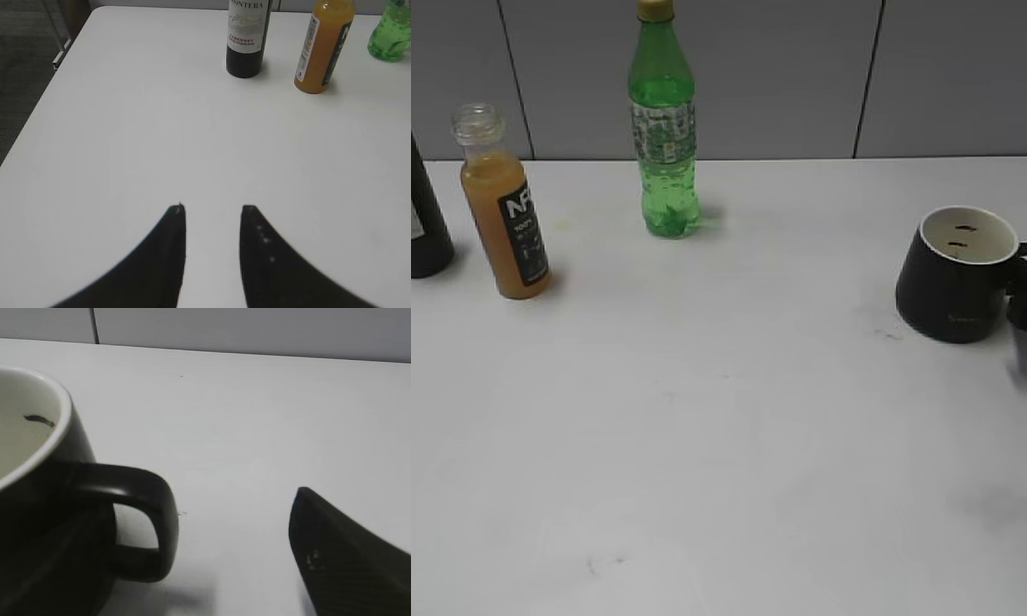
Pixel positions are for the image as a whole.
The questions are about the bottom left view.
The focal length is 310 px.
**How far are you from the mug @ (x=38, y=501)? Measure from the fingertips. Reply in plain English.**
The straight-line distance between the gripper tips and the mug @ (x=38, y=501) is 0.06 m.

